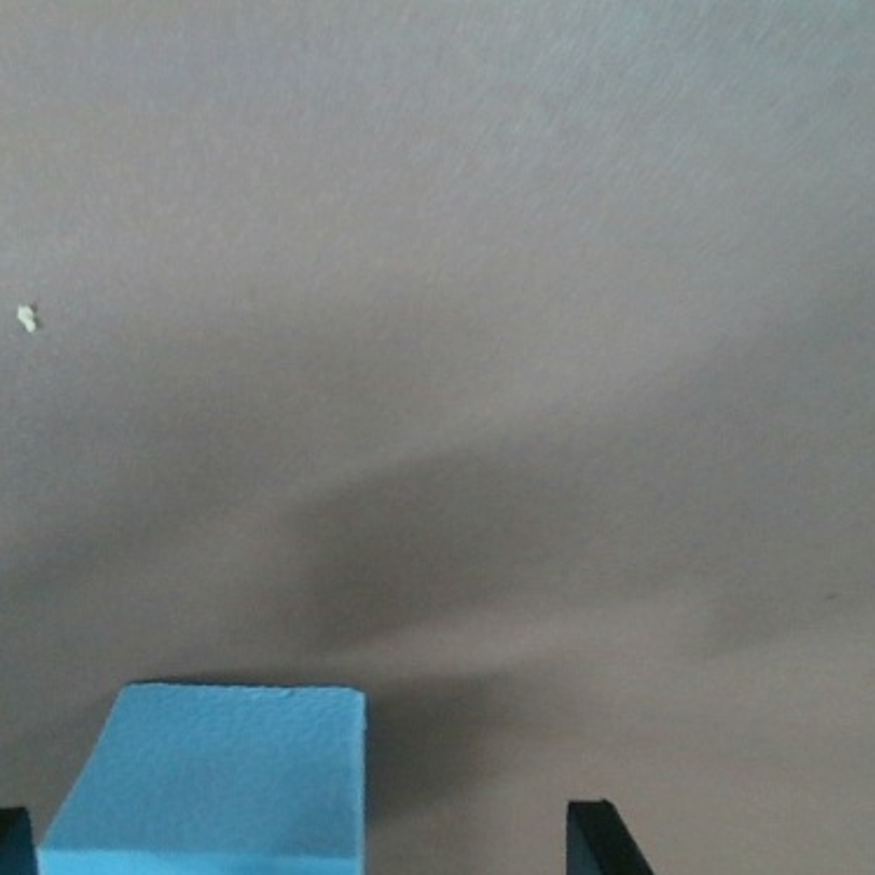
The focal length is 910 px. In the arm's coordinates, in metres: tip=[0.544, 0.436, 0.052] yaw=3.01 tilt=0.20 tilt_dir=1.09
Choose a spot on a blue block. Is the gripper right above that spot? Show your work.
Blue block: at (202, 848)
Spot straight below the gripper: (303, 809)
Offset right in the image ~ -0.017 m
Offset up in the image ~ -0.002 m
Image right, in the arm's axes = (cos(yaw), sin(yaw)) = (cos(3.01), sin(3.01)) = (-0.991, 0.131)
Image up, in the arm's axes = (-sin(yaw), cos(yaw)) = (-0.131, -0.991)
Move = offset right * image right + offset up * image up = -0.017 * (-0.991, 0.131) + (-0.002) * (-0.131, -0.991) = (0.017, 0.000) m
Goal = tip + move = (0.544, 0.436) + (0.017, 0.000) = (0.561, 0.436) m
Length of the move = sqrt(0.017**2 + 0.000**2) = 0.017 m
Lined up (within 0.02 m)? 0.017 < 0.02, so yes
